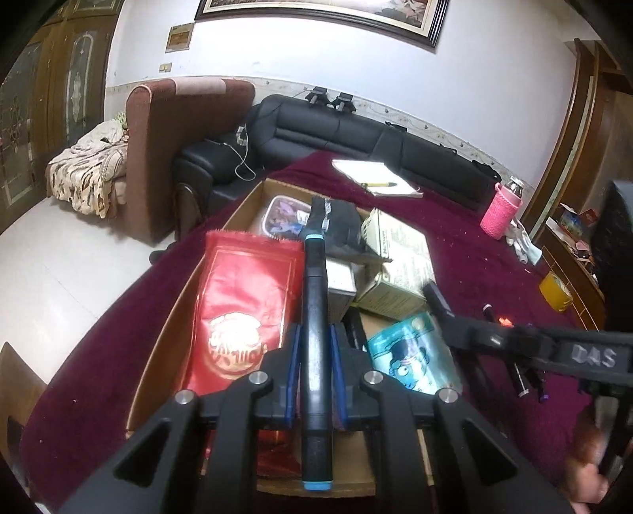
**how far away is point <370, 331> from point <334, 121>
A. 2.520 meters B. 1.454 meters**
B.

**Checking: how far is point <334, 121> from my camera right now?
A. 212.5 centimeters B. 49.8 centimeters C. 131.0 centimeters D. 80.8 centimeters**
C.

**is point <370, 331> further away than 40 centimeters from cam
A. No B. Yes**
A.

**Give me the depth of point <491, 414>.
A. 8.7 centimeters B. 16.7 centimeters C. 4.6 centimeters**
B.

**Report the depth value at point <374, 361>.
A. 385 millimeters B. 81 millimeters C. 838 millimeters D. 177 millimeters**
D.

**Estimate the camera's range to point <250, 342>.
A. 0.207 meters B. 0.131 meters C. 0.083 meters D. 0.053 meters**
B.

